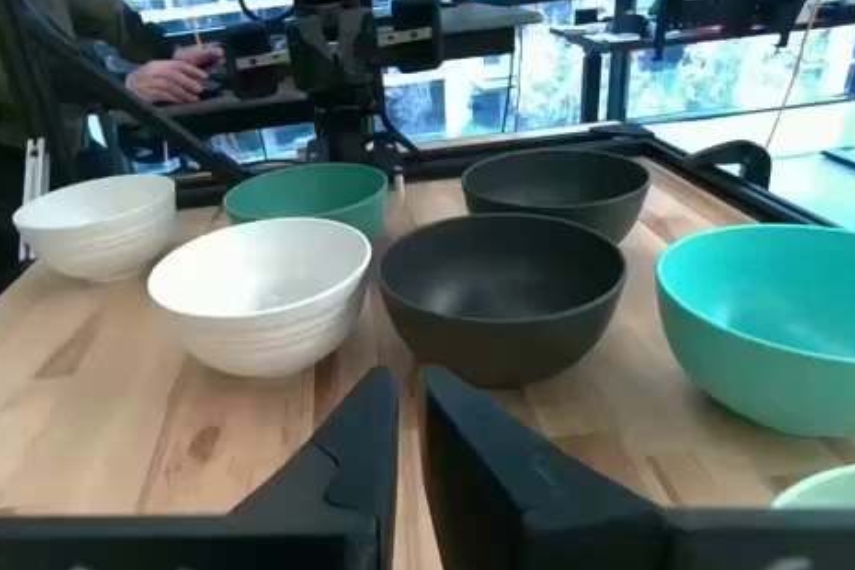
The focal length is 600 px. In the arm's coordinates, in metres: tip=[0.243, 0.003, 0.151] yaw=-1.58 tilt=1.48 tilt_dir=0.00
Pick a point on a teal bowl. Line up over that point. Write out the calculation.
Teal bowl: at (795, 304)
Spot straight below the gripper: below the picture
Gap right in the picture ≈ 0.247 m
Gap up in the picture ≈ 0.234 m
Picture right, in the arm's axes = (cos(yaw), sin(yaw)) = (cos(-1.58), sin(-1.58)) = (-0.009, -1.000)
Picture up, in the arm's axes = (-sin(yaw), cos(yaw)) = (1.000, -0.009)
Move = gap right * picture right + gap up * picture up = 0.247 * (-0.009, -1.000) + 0.234 * (1.000, -0.009) = (0.232, -0.249) m
Target = tip + move = (0.243, 0.003) + (0.232, -0.249) = (0.475, -0.246) m
Length of the move = sqrt(0.232^2 + (-0.249)^2) = 0.340 m
Lined up before the move (within 0.02 m)? 0.340 >= 0.02, so no
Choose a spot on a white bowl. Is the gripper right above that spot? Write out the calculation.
White bowl: at (256, 287)
Spot straight below the gripper: below the picture
Gap right in the picture ≈ -0.103 m
Gap up in the picture ≈ 0.341 m
Picture right, in the arm's axes = (cos(yaw), sin(yaw)) = (cos(-1.58), sin(-1.58)) = (-0.009, -1.000)
Picture up, in the arm's axes = (-sin(yaw), cos(yaw)) = (1.000, -0.009)
Move = gap right * picture right + gap up * picture up = -0.103 * (-0.009, -1.000) + 0.341 * (1.000, -0.009) = (0.342, 0.100) m
Target = tip + move = (0.243, 0.003) + (0.342, 0.100) = (0.585, 0.103) m
Length of the move = sqrt(0.342^2 + 0.100^2) = 0.356 m
Lined up (within 0.02 m)? 0.356 >= 0.02, so no
